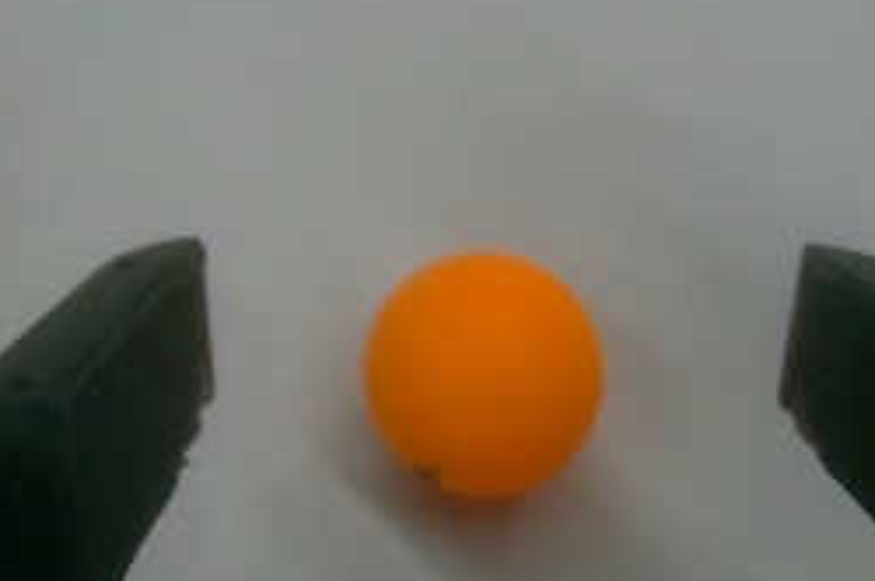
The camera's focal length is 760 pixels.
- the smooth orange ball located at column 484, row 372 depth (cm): 12.0
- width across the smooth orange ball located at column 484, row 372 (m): 0.040
